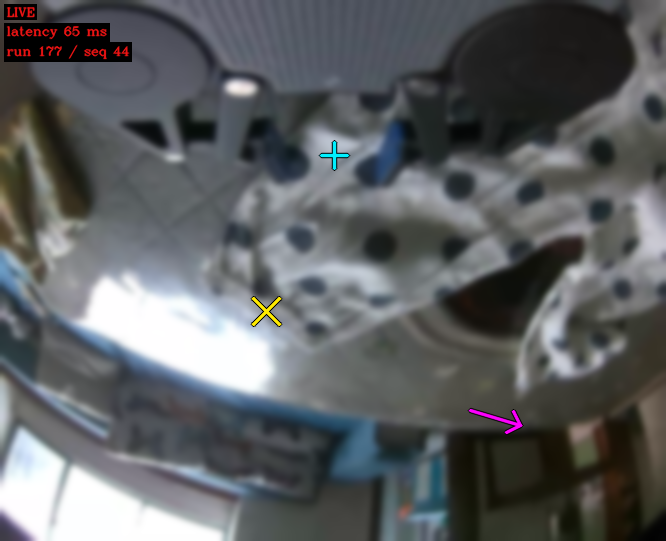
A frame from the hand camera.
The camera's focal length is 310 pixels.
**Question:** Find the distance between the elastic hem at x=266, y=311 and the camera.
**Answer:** 23.7 cm.

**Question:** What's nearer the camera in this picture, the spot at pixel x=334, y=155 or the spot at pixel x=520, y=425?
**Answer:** The spot at pixel x=334, y=155.

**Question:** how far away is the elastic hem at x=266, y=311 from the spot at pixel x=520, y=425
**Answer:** 49.5 cm.

